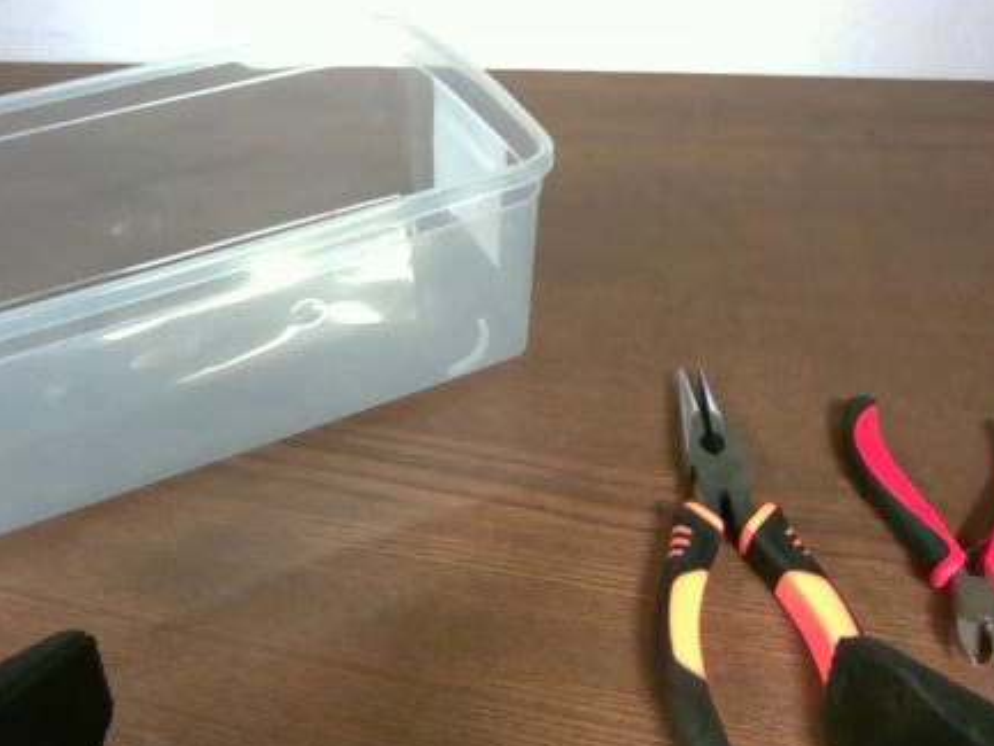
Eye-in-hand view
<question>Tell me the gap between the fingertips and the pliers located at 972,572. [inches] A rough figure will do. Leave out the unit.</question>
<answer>9</answer>
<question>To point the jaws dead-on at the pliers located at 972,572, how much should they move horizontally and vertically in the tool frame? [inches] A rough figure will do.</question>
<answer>right by 7, down by 3</answer>
